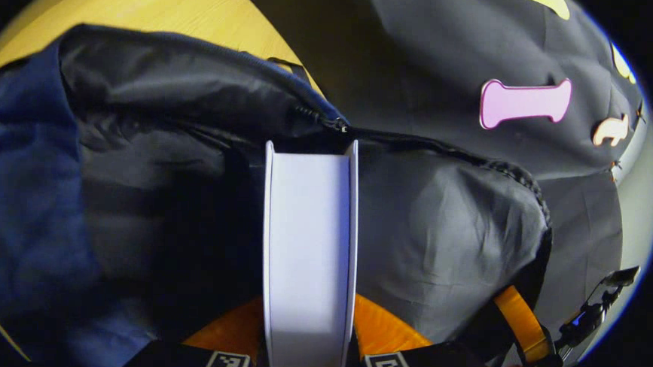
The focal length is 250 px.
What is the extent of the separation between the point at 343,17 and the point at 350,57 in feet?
0.345

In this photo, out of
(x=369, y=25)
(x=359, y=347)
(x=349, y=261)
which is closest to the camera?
(x=359, y=347)

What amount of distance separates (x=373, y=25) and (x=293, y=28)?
0.135 meters

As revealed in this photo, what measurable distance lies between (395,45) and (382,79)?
108 millimetres

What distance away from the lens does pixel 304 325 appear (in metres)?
0.089

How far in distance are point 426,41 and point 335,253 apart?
15.62 inches

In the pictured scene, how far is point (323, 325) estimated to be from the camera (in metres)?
0.090

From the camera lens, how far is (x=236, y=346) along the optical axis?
0.069 metres

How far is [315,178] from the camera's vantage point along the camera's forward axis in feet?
0.346

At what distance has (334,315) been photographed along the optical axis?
0.091m

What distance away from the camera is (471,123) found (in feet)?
1.615

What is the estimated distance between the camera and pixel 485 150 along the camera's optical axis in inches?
22.24

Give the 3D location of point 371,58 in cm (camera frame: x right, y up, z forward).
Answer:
(8.7, 26.3, 38.1)

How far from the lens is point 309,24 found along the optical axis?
0.313 meters

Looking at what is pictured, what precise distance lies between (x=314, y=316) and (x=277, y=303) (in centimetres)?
1.8

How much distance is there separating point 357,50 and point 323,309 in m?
0.438

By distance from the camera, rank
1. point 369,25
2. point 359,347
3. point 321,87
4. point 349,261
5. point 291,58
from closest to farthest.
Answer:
point 359,347 < point 349,261 < point 369,25 < point 291,58 < point 321,87

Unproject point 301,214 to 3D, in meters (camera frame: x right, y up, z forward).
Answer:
(-0.011, -0.015, 0.101)

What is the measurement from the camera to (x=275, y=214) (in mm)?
99

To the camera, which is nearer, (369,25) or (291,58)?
(369,25)

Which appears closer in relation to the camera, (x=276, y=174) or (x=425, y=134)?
(x=276, y=174)

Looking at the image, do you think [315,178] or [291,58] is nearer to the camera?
[315,178]

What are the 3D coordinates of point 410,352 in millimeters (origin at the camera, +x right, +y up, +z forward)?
(32, -68, 61)
